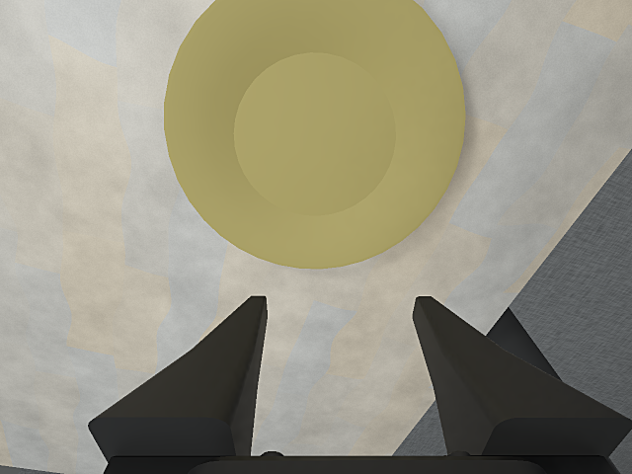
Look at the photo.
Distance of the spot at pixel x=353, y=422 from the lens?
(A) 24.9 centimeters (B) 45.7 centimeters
B
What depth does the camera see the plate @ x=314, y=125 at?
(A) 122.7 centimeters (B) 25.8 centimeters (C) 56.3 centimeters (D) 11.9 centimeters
B
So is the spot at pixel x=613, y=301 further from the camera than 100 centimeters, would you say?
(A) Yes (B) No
A
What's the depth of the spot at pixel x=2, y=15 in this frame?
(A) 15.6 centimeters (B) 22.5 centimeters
B
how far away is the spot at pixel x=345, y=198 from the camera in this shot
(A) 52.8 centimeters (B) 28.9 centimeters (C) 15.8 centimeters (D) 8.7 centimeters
B
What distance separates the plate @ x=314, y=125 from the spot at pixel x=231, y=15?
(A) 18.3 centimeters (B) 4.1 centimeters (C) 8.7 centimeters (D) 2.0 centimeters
C
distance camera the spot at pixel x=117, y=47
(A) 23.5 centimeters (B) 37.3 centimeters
A
